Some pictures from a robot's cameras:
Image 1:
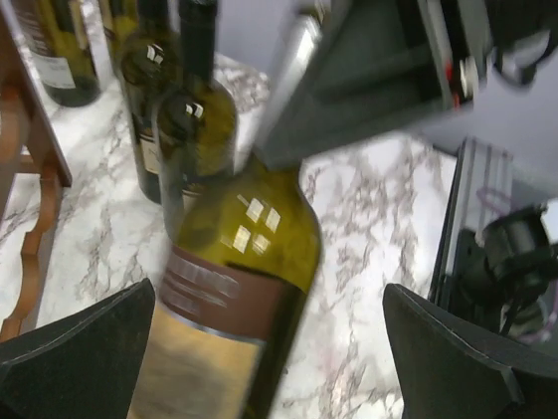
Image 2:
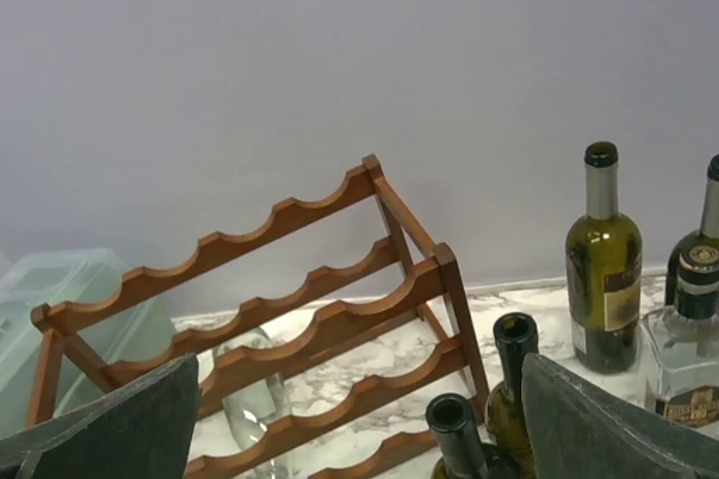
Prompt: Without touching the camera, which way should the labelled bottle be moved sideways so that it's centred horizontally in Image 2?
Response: Left.

